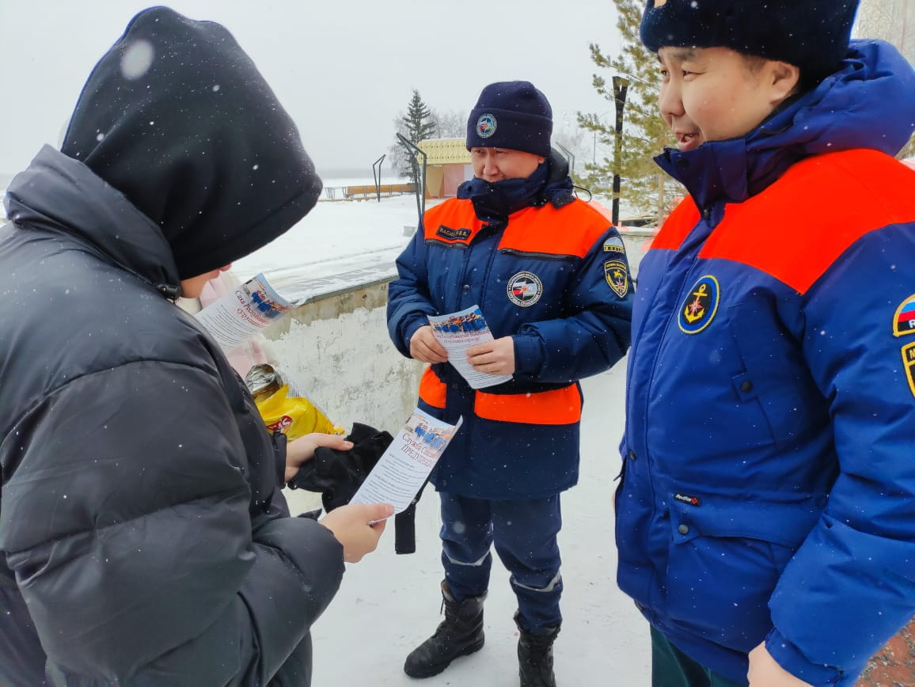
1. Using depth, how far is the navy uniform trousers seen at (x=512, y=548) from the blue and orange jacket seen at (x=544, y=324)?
about 61 centimetres
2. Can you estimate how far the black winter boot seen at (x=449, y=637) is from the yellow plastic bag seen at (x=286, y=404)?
about 87 centimetres
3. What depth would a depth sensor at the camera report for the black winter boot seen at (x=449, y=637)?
about 205 centimetres
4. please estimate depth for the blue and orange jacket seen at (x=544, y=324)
about 179 centimetres
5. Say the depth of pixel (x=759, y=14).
about 112 centimetres
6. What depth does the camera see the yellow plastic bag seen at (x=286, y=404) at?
about 168 centimetres
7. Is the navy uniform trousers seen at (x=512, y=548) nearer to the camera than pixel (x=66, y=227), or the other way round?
pixel (x=66, y=227)
